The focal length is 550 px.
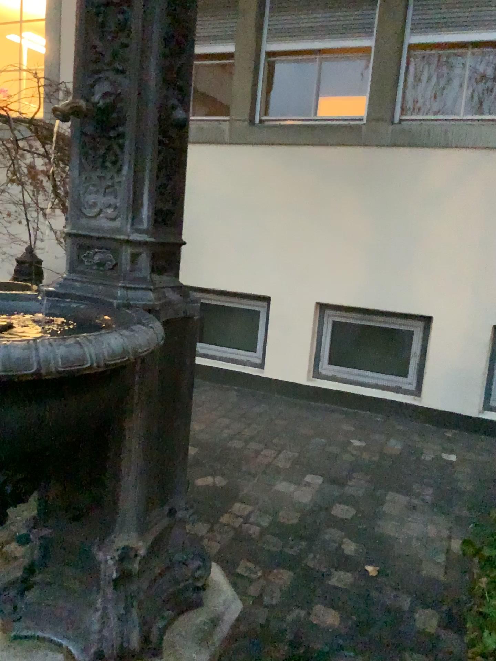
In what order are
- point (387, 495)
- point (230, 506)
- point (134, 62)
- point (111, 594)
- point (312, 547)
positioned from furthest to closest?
1. point (387, 495)
2. point (230, 506)
3. point (312, 547)
4. point (111, 594)
5. point (134, 62)

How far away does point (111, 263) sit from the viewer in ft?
4.54

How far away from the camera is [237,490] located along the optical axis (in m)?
2.51

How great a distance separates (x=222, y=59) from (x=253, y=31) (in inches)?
13.3

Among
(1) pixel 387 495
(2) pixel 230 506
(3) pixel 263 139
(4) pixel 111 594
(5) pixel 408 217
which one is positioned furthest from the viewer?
(3) pixel 263 139

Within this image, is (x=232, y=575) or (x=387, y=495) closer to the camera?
(x=232, y=575)

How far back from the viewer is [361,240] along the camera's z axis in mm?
3570

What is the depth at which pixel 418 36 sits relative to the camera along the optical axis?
3359 mm

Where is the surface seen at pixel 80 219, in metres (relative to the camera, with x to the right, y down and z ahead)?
(-0.43, -0.27, 1.40)

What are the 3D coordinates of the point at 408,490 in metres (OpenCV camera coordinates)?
(0.77, 0.80, 2.61)

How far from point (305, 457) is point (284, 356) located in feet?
3.55

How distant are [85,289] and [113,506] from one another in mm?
567

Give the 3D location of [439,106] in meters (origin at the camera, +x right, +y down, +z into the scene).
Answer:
(1.20, -1.35, 3.41)

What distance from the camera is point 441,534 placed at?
7.43 feet

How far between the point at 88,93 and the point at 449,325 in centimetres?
272

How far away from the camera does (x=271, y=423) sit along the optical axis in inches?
131

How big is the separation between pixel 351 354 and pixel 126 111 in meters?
2.79

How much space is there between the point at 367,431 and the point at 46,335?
2578 millimetres

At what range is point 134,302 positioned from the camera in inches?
52.2

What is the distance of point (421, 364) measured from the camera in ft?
11.8

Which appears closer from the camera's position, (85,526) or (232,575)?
(85,526)

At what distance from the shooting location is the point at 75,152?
140 centimetres

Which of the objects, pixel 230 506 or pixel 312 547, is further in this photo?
pixel 230 506
